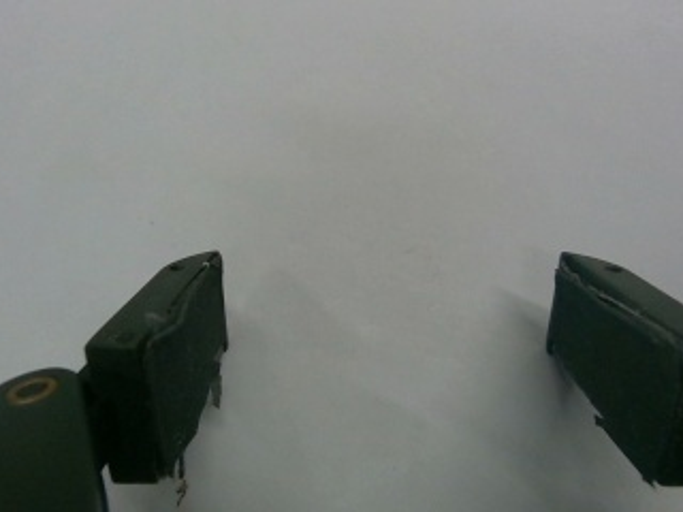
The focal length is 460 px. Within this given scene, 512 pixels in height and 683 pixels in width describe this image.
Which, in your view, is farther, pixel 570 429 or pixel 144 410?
pixel 570 429

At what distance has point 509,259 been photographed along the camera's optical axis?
0.429 ft

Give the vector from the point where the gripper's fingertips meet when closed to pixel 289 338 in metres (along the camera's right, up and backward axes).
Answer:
(-0.024, -0.013, -0.009)

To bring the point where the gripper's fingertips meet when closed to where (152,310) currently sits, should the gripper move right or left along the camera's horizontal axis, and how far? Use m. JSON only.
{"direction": "left", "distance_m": 0.041}

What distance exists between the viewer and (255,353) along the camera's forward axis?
0.120m

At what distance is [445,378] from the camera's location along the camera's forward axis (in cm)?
11.7

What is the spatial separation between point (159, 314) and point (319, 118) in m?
0.096

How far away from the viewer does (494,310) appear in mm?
127

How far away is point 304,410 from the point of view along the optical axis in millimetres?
113

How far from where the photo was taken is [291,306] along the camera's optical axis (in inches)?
4.86

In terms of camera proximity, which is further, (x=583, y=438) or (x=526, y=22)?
(x=526, y=22)

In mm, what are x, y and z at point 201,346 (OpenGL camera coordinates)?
(-25, -16, -83)

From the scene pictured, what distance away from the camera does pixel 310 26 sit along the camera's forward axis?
0.558 ft

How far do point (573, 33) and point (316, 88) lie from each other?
10.0cm

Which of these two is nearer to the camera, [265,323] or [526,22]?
[265,323]

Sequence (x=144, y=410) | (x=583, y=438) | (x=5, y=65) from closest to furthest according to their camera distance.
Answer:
(x=144, y=410) → (x=583, y=438) → (x=5, y=65)

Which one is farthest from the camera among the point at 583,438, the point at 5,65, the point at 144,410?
the point at 5,65

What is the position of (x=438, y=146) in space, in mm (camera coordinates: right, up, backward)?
(31, 35, -146)

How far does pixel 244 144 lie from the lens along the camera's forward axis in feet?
0.471

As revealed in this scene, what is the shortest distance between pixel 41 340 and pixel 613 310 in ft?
0.419

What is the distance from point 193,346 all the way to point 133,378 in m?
0.014

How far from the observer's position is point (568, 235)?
134 mm

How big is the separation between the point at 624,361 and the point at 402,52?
0.425ft

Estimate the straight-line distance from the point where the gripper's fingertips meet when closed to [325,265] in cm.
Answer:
2.2

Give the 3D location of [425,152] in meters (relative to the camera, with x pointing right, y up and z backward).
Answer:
(0.026, 0.032, -0.145)

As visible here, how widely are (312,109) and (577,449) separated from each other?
4.85 inches

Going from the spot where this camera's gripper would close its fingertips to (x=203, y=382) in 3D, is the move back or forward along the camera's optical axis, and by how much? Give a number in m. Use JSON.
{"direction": "back", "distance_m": 0.028}
